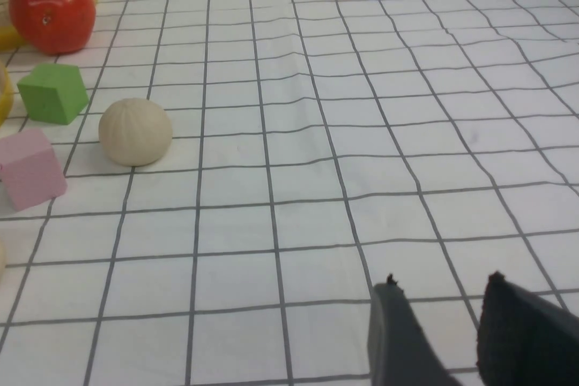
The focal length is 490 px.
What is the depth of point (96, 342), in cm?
24.7
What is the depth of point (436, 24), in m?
0.491
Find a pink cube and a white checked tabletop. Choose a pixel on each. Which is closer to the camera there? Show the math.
Pink cube: at (28, 168), depth ≈ 30.5 cm
White checked tabletop: at (379, 106), depth ≈ 39.1 cm
Comparison: 30.5 < 39.1
Closer: pink cube
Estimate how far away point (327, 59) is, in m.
0.454
